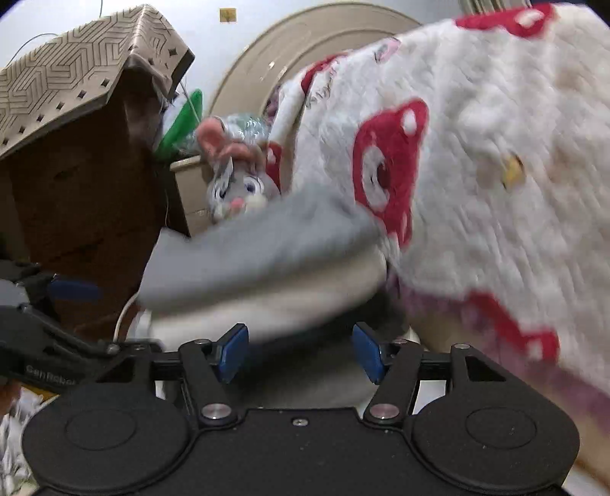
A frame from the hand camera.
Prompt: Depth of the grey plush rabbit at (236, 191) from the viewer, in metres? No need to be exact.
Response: 0.68 metres.

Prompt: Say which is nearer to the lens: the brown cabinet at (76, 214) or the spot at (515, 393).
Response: The spot at (515, 393).

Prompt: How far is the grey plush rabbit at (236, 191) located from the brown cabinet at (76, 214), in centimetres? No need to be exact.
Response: They're about 40 centimetres apart.

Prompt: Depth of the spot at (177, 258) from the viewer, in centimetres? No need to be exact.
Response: Somewhere near 31 centimetres.

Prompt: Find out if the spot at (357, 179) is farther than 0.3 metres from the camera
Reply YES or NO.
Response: YES

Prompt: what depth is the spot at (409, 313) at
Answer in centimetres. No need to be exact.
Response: 45 centimetres or so.

